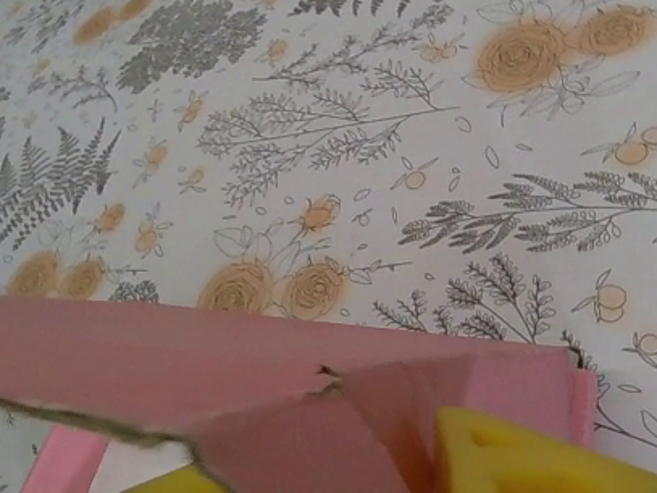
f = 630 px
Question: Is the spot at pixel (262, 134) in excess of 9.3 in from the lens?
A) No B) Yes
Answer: B

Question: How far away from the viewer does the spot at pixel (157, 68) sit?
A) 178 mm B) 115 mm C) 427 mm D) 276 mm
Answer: C

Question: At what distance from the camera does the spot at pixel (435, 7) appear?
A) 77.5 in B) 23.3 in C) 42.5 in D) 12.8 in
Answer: D

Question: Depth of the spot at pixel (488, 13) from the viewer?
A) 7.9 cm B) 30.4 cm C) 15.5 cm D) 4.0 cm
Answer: B

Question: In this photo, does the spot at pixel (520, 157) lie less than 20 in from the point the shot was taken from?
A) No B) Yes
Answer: B

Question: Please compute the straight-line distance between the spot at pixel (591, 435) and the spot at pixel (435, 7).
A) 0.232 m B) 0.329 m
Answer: A

